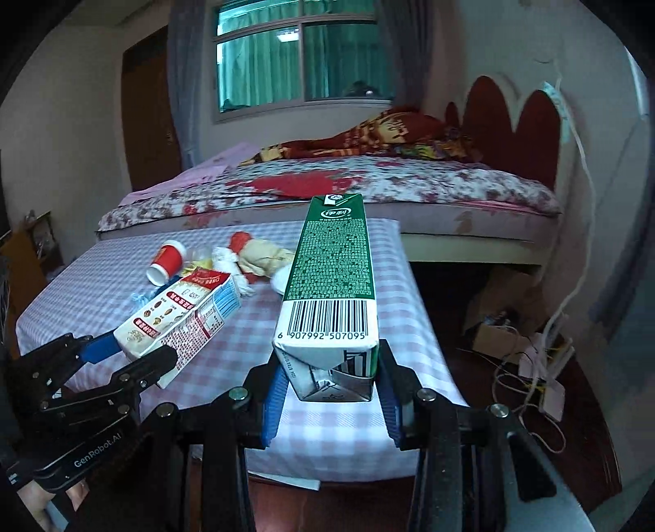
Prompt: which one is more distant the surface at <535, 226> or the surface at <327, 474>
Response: The surface at <535, 226>

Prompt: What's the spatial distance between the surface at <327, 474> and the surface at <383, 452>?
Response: 5.3 in

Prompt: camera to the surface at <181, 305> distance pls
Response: 6.4 in

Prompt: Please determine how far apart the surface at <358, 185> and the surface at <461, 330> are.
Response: 24.9 in

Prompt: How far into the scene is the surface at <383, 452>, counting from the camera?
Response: 7.8 in

